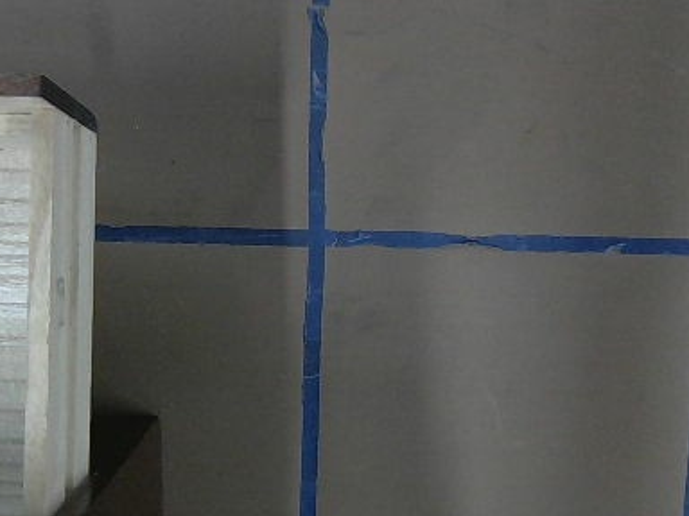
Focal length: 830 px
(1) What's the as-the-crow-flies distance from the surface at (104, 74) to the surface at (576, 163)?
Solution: 11.2 in
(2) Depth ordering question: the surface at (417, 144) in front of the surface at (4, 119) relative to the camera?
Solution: nope
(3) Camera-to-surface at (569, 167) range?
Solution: 19.6 in
